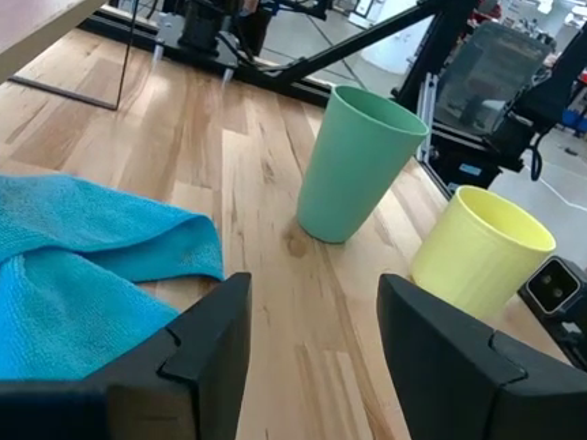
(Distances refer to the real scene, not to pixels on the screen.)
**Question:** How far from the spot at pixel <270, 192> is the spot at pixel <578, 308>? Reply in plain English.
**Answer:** The distance of the spot at pixel <578, 308> from the spot at pixel <270, 192> is about 31.0 centimeters.

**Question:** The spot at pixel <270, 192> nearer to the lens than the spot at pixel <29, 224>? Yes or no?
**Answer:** No.

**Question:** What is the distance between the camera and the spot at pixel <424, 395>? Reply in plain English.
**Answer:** From the viewpoint of this photo, the spot at pixel <424, 395> is 8.1 centimeters away.

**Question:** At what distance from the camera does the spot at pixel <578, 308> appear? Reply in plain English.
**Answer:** From the viewpoint of this photo, the spot at pixel <578, 308> is 41.4 centimeters away.

